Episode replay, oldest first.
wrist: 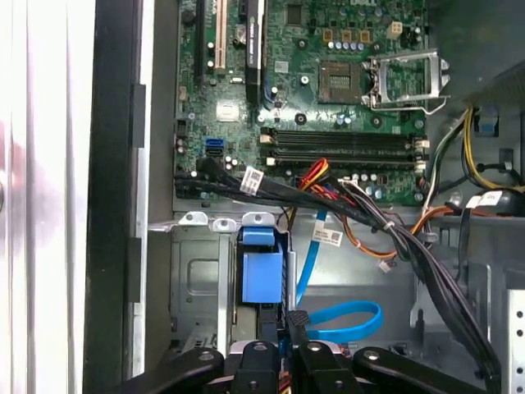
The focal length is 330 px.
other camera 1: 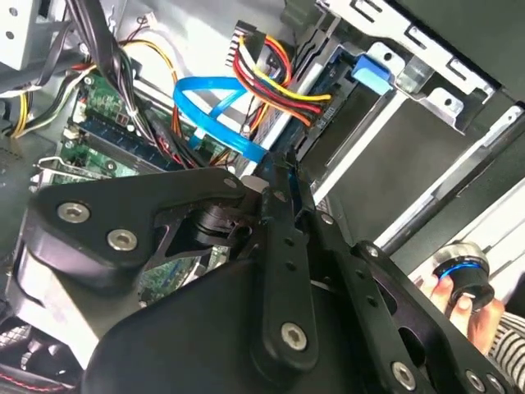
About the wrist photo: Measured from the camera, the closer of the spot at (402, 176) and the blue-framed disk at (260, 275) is the blue-framed disk at (260, 275).
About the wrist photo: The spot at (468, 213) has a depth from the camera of 9.7 inches.
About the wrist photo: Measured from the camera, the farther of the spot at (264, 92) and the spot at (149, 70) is the spot at (264, 92).
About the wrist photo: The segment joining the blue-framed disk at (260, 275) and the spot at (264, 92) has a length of 7.6 inches.
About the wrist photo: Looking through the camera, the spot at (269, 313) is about 6.9 inches away.
